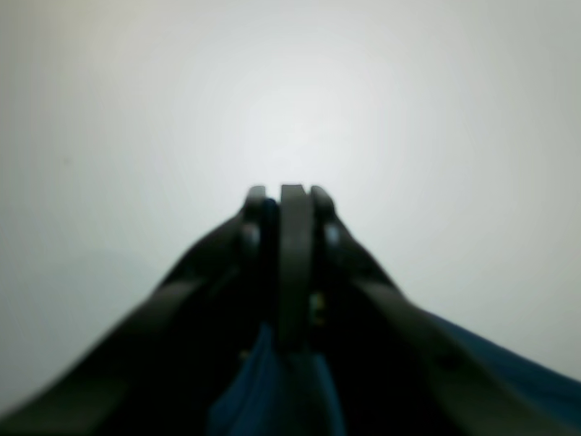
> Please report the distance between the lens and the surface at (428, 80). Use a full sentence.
The surface at (428, 80) appears at a camera distance of 20.5 cm.
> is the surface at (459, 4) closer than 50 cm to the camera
Yep.
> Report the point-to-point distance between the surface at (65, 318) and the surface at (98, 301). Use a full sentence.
The surface at (98, 301) lies at a distance from the surface at (65, 318) of about 1.5 cm.
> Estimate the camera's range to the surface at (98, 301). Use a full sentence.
The depth of the surface at (98, 301) is 16.4 cm.
